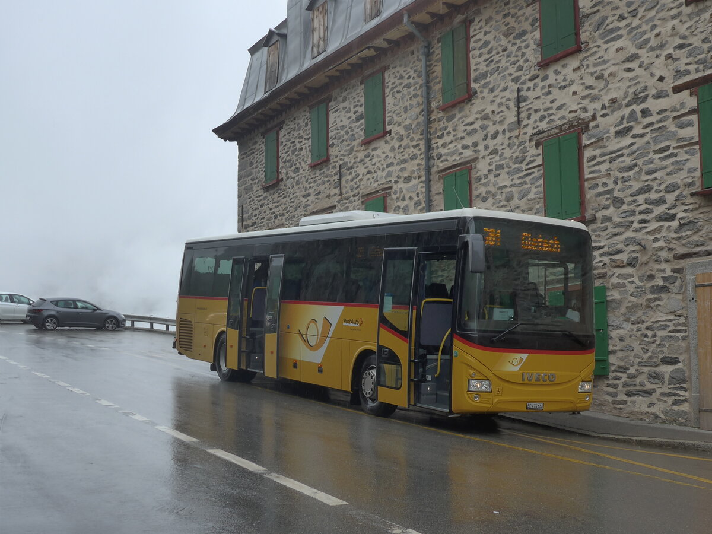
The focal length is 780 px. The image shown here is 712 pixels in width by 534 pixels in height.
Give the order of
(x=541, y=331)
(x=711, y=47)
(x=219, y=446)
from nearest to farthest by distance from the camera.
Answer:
(x=219, y=446) < (x=541, y=331) < (x=711, y=47)

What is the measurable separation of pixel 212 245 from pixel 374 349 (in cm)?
642

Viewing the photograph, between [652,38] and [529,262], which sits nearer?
[529,262]

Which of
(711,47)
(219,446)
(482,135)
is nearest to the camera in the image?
(219,446)

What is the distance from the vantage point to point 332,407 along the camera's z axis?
41.7 feet

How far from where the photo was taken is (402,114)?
19.7m

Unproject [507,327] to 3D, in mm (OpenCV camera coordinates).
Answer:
(1985, 796, 10234)

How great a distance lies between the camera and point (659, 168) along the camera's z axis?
1308 centimetres

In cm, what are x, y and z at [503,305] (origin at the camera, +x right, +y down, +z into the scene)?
(194, 50, 1026)

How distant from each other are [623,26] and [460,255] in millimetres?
6380

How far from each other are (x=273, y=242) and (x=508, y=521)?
386 inches

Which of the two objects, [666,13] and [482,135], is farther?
[482,135]

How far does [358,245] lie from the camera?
497 inches

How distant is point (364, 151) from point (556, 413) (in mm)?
10233

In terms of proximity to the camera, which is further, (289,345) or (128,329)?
(128,329)

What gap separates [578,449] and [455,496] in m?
3.75

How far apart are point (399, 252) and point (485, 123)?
6.53 meters

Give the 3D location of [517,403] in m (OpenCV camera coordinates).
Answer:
(2.13, 1.80, 10.30)

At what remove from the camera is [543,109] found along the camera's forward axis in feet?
51.0

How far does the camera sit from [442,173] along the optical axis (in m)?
18.3

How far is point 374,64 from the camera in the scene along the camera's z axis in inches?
826

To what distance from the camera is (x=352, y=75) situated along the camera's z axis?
2189 centimetres

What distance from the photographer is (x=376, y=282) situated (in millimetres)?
11992
